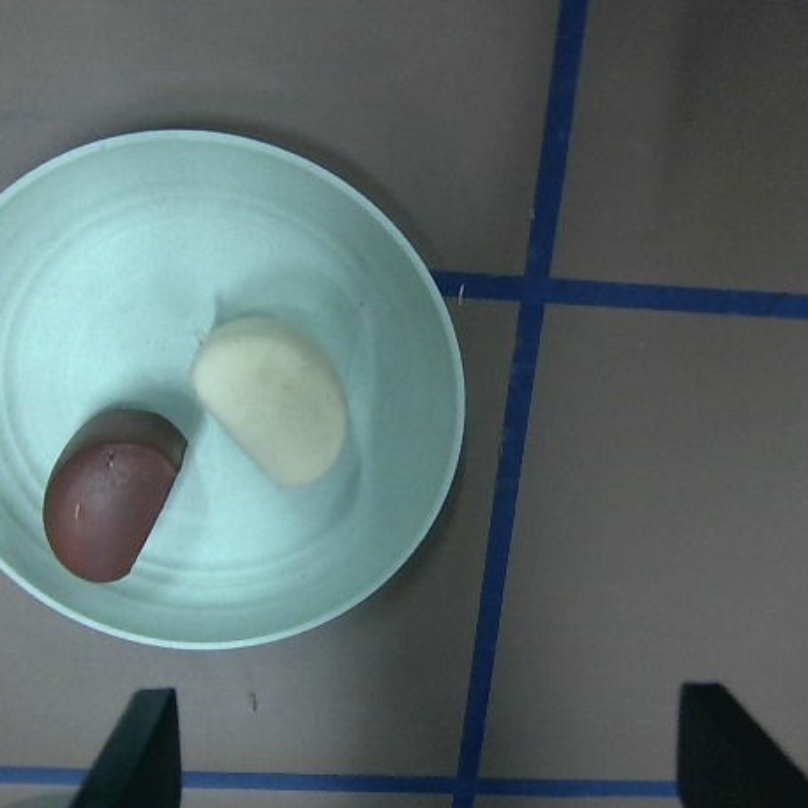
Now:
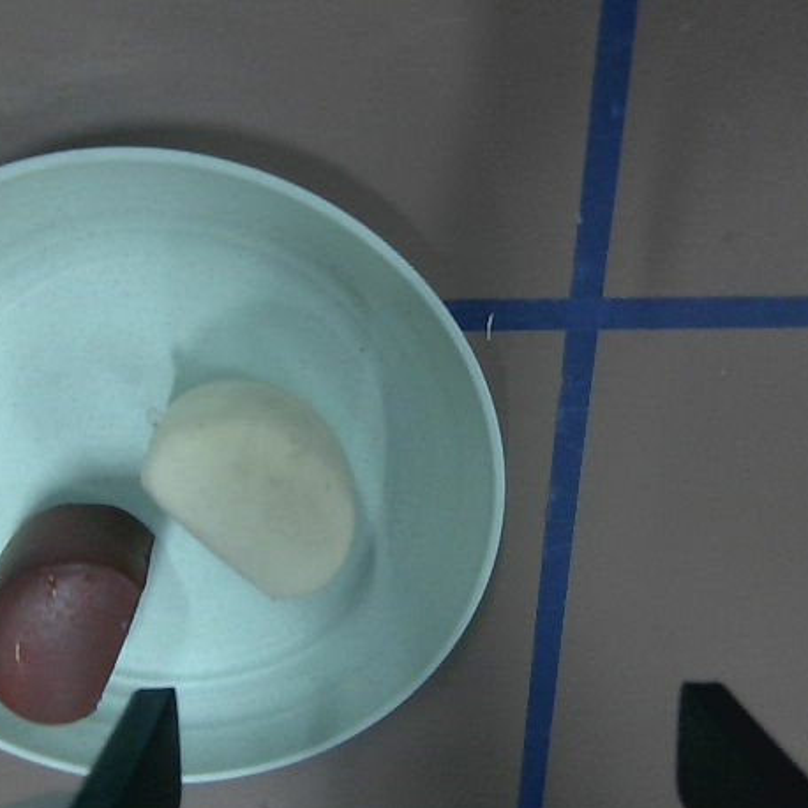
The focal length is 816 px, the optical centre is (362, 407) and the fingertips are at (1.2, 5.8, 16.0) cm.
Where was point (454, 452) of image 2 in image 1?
[427, 389]
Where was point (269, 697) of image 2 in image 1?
[265, 588]
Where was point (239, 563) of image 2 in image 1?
[255, 453]
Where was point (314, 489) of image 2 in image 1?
[318, 396]
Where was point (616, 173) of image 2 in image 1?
[562, 183]
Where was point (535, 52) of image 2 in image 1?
[504, 89]
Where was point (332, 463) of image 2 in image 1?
[333, 381]
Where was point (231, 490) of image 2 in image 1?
[255, 391]
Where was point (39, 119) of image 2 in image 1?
[135, 109]
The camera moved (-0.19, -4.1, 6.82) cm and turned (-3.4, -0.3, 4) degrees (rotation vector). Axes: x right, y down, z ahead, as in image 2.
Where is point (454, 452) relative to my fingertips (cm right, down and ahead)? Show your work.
In image 1: (427, 389)
Lens distortion: small
Without the rotation = (427, 389) rotated by (3.4, 0.3, -4) degrees = (428, 336)
Shift in y = 336 − 452 = -116 px
Pixels from centre = 336 − 407 = -71 px
Depth = (focal length × move down − pixels from centre × move ahead) ÷ shift = (816 × (-4.1) − (-71) × 6.82) ÷ (-116) = (-3345.6 − (-484.22)) ÷ (-116) = -2861.38 ÷ (-116) = 24.7 cm
Right of the camera = (x − centre x) × depth ÷ focal length = (454 − 362) × 24.7 ÷ 816 = 2.8 cm
Down from the camera = (y − centre y) × depth ÷ focal length = (452 − 407) × 24.7 ÷ 816 = 1.4 cm
From the fingertips = (right, down, depth) − fingertips = (2.8, 1.4, 24.7) − (1.2, 5.8, 16.0) = (1.6, -4.4, 8.7) cm
Between the fingers? no
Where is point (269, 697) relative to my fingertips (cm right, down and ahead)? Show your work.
In image 1: (265, 588)
Lens distortion: small
Without the rotation = (265, 588) rotated by (3.4, 0.3, -4) degrees = (281, 544)
Shift in y = 544 − 697 = -153 px
Pixels from centre = 544 − 407 = 137 px
Depth = (focal length × move down − pixels from centre × move ahead) ÷ shift = (816 × (-4.1) − 137 × 6.82) ÷ (-153) = (-3345.6 − 934.34) ÷ (-153) = -4279.94 ÷ (-153) = 28.0 cm
Right of the camera = (x − centre x) × depth ÷ focal length = (269 − 362) × 28.0 ÷ 816 = -3.2 cm
Down from the camera = (y − centre y) × depth ÷ focal length = (697 − 407) × 28.0 ÷ 816 = 10.0 cm
From the fingertips = (right, down, depth) − fingertips = (-3.2, 10.0, 28.0) − (1.2, 5.8, 16.0) = (-4.4, 4.2, 12.0) cm
Between the fingers? no
